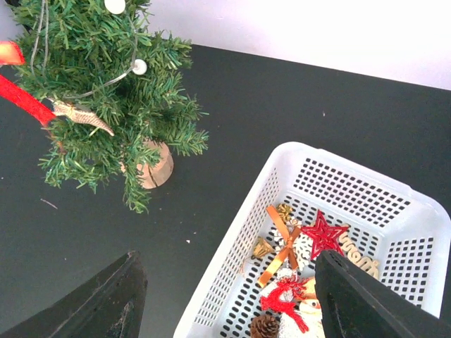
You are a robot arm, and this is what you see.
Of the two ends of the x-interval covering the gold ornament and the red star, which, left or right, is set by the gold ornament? Left
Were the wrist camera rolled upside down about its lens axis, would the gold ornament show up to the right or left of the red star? Right
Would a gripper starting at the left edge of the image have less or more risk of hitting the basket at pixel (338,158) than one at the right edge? Less
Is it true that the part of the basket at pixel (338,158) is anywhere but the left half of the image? Yes
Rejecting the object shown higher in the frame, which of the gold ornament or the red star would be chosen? The red star
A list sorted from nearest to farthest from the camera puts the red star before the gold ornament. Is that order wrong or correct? Wrong
